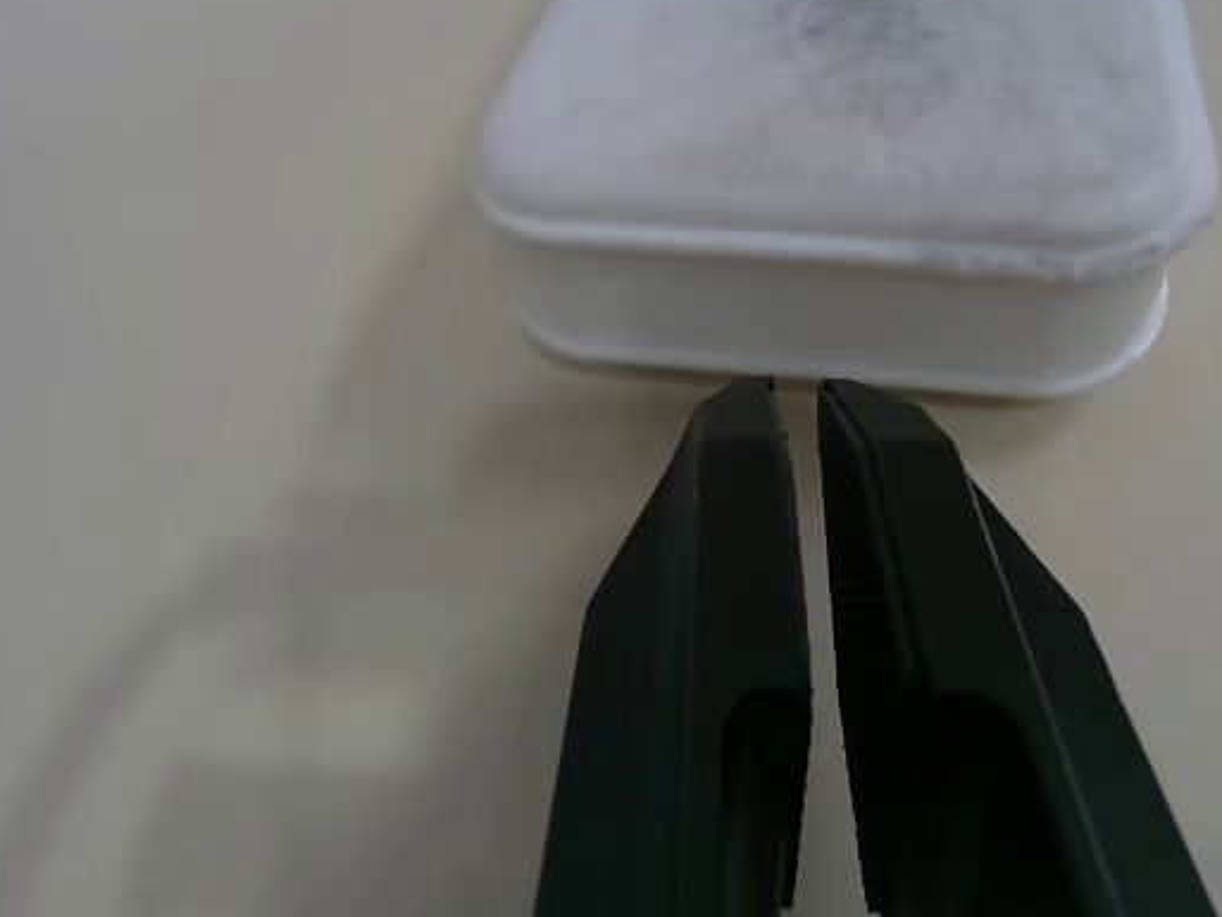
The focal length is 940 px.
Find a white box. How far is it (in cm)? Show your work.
Pixel: (844, 117)
Edge pixels: (508, 84), (1196, 84)
Apparent span = 1196 − 508 = 688 px
Physical span ≈ 7.4 cm
Depth = focal length × physical span / apparent span = 940 × 7.4 / 688 = 10.1 cm
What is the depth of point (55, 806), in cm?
10.4
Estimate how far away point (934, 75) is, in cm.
9.9
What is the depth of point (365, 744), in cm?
10.4
